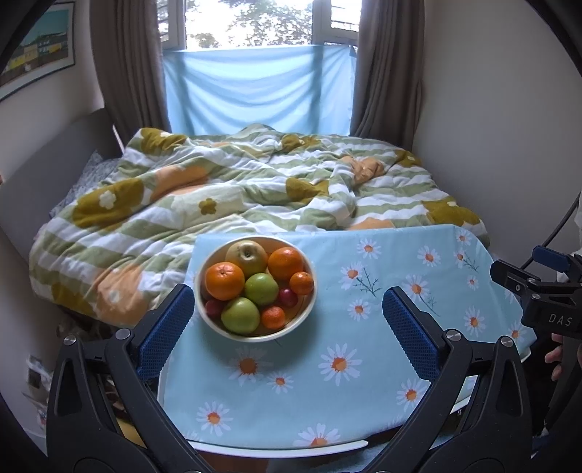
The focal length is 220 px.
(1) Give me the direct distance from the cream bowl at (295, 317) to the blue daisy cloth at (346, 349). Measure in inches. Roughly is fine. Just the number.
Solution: 4
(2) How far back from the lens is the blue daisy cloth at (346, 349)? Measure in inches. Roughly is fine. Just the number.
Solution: 11
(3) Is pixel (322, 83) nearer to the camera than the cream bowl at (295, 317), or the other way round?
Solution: cream bowl at (295, 317)
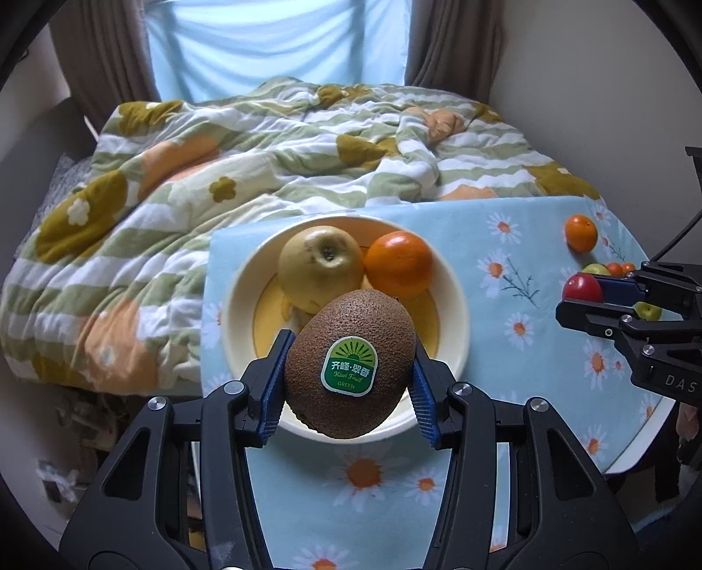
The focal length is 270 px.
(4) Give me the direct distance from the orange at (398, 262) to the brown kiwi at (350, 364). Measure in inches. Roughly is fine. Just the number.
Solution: 5
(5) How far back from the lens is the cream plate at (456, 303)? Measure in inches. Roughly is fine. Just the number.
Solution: 8
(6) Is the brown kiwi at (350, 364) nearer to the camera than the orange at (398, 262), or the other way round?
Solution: brown kiwi
